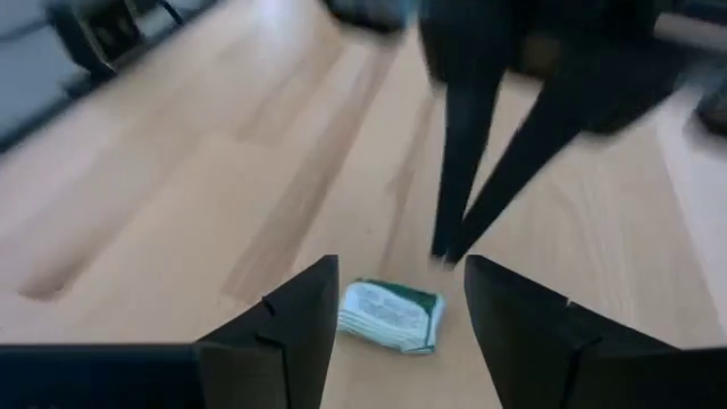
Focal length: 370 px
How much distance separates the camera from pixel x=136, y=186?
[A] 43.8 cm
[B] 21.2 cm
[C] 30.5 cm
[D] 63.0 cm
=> B
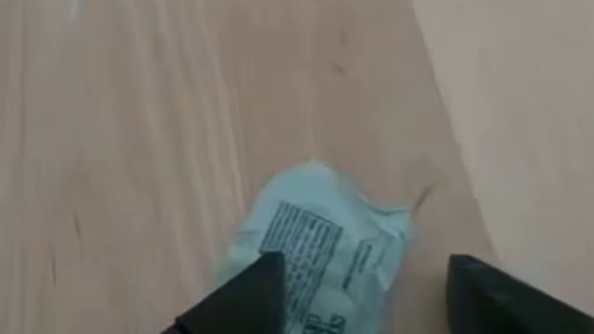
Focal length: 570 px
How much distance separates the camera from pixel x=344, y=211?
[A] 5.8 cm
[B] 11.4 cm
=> B
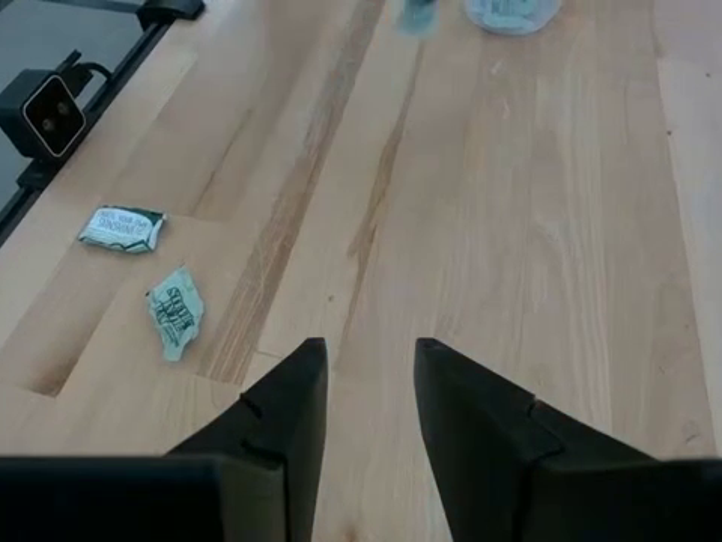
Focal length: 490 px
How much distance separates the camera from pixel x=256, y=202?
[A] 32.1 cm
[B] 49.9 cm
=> A
